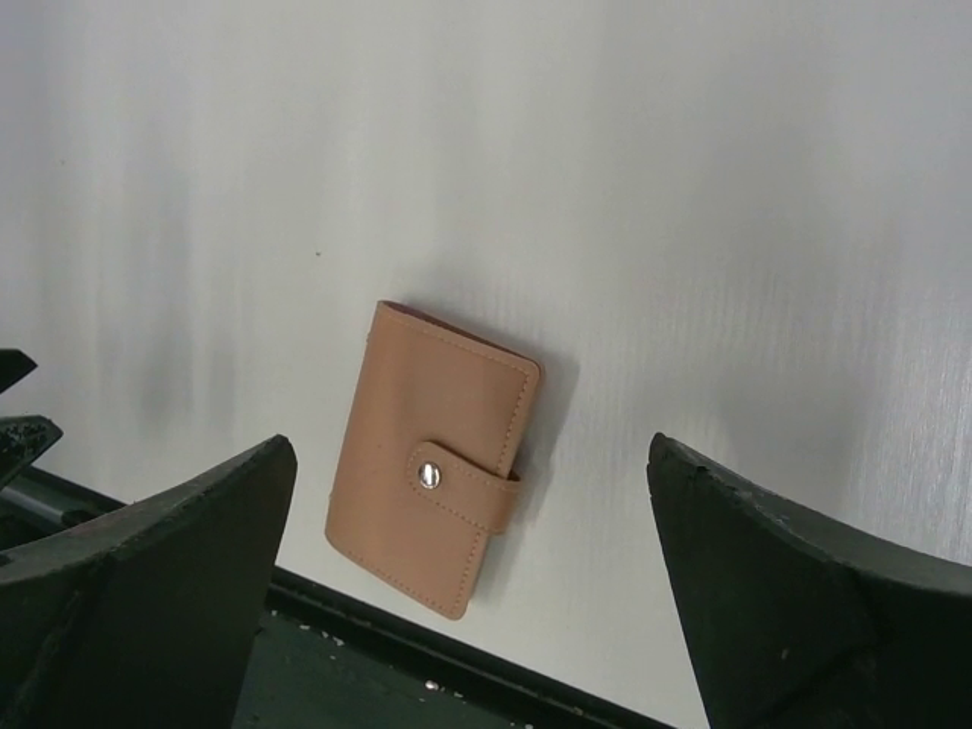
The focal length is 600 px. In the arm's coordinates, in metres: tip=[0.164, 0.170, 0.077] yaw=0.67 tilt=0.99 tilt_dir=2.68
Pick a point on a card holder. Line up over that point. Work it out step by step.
Card holder: pixel (412, 395)
Going straight down, the gripper lands at: (580, 426)
Gap right in the image ≈ -0.059 m
Gap up in the image ≈ 0.010 m
Image right, in the arm's axes = (cos(yaw), sin(yaw)) = (cos(0.67), sin(0.67)) = (0.784, 0.621)
Image up, in the arm's axes = (-sin(yaw), cos(yaw)) = (-0.621, 0.784)
Move = gap right × image right + gap up × image up = -0.059 × (0.784, 0.621) + 0.010 × (-0.621, 0.784) = (-0.052, -0.029) m
Goal = tip + move = (0.164, 0.170) + (-0.052, -0.029) = (0.112, 0.141) m
Length of the move = √((-0.052)² + (-0.029)²) = 0.060 m
Lined up before the move (within 0.02 m)? 0.060 ≥ 0.02, so no
